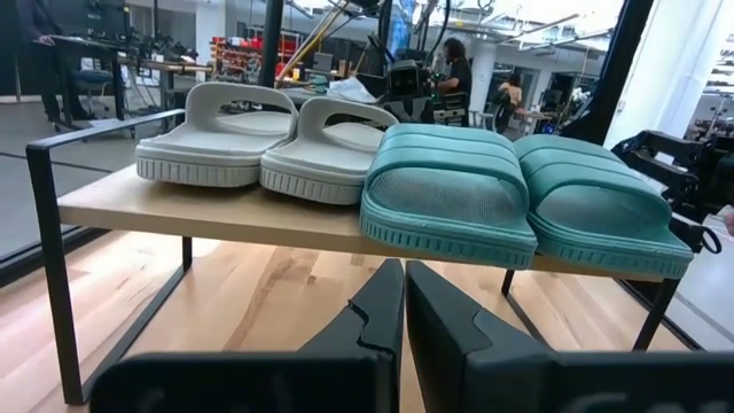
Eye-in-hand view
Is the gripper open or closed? The gripper is closed, with its two fingers together.
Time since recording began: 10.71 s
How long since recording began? It has been 10.71 s since recording began.
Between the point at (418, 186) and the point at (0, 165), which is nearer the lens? The point at (418, 186)
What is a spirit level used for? A spirit level is used to check whether a surface is level or plumb.
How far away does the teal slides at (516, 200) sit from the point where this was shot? 23.7 cm
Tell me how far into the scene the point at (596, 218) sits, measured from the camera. 24.9 cm
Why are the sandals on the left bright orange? The sandals on the left aren't orange; they are a pale grey or off-white.
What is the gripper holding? The gripper isn't holding anything.
